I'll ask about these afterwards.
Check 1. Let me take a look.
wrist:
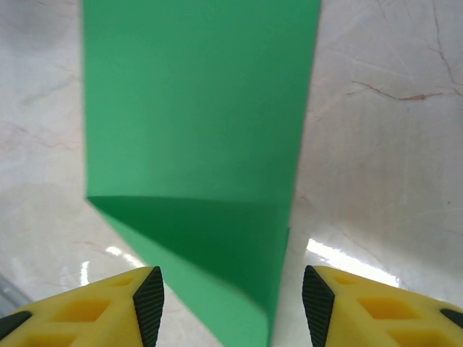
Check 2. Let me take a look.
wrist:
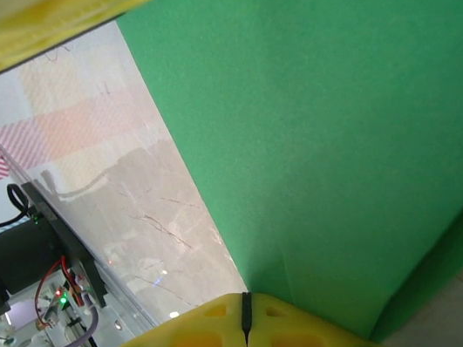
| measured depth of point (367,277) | 5.8 cm |
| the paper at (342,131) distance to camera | 5.0 cm |
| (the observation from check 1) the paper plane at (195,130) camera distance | 14.4 cm |
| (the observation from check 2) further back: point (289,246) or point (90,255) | point (90,255) |
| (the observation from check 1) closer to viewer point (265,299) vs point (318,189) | point (318,189) |
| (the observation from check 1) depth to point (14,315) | 6.3 cm |
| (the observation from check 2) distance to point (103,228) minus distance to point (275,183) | 13.7 cm |
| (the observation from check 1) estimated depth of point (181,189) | 15.4 cm |
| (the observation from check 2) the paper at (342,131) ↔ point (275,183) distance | 2.0 cm |
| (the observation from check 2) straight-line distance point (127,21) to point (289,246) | 6.4 cm |
